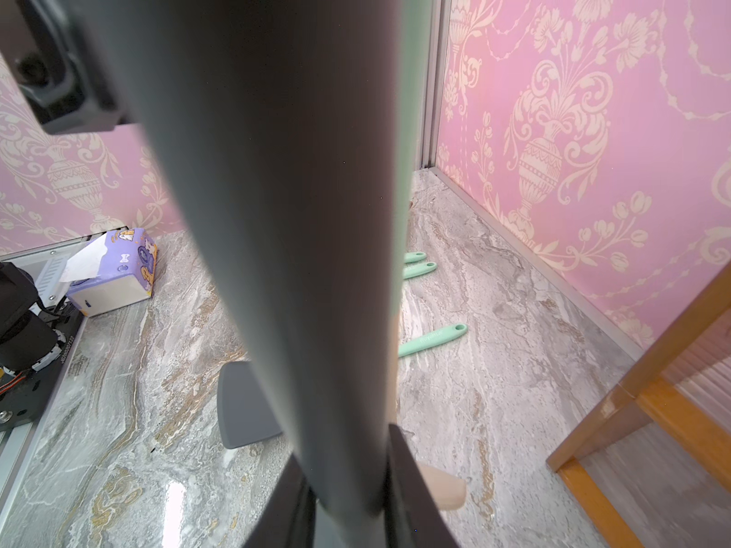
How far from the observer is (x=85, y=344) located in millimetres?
437

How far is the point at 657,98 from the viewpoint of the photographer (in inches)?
13.04

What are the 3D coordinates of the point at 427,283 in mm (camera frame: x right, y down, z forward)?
(96, 13, 493)

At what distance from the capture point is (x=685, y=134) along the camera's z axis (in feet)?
1.043

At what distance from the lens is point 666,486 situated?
0.303 m

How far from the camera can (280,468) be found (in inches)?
12.68

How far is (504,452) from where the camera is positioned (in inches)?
12.87

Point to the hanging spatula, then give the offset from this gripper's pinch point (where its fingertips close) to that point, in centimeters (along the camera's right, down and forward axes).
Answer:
[432,341], offset (9.3, 3.3, 31.6)

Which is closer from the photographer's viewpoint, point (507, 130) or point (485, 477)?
point (485, 477)

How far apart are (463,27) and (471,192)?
285mm

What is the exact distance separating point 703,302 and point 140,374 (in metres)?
0.540

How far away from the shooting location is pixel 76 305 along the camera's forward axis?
451 millimetres

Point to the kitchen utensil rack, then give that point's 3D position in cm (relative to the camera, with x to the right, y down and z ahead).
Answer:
(705,444), at (18.3, 8.6, 17.9)

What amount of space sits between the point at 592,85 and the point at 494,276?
25.3cm

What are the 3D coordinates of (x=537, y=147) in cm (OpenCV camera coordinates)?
(26.2, -18.2, 48.8)

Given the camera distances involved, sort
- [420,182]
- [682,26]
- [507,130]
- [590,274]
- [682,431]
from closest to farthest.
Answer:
[682,431] < [682,26] < [590,274] < [507,130] < [420,182]

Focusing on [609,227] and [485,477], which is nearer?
[485,477]

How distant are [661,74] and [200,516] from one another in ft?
2.016

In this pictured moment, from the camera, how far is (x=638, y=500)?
11.68 inches
